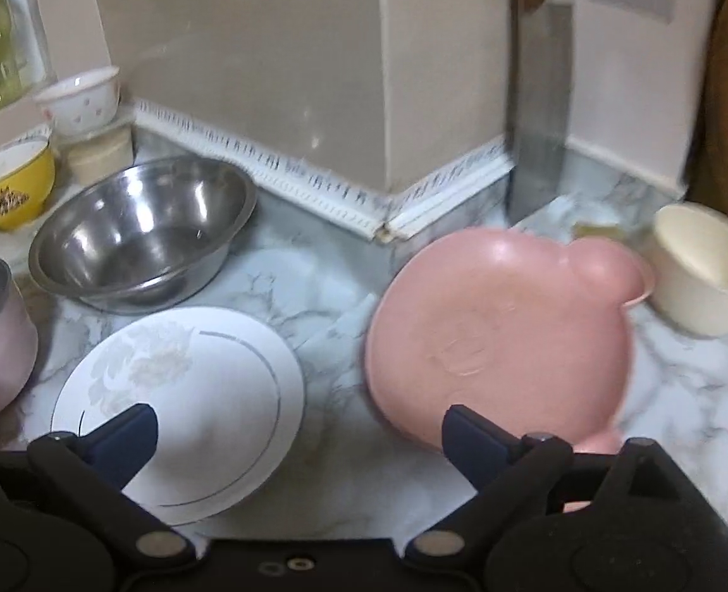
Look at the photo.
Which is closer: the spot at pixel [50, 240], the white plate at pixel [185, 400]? white plate at pixel [185, 400]
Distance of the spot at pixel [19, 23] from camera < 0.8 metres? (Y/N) Y
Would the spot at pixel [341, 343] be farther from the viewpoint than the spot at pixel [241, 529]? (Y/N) Y
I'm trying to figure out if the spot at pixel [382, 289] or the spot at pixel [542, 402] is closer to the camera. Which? spot at pixel [542, 402]
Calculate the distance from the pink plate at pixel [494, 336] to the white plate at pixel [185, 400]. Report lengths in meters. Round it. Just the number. 0.19
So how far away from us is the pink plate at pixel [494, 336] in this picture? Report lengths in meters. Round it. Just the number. 0.29
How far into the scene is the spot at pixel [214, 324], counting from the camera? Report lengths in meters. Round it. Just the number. 0.29
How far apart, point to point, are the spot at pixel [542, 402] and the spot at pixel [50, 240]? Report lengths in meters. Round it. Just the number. 0.37
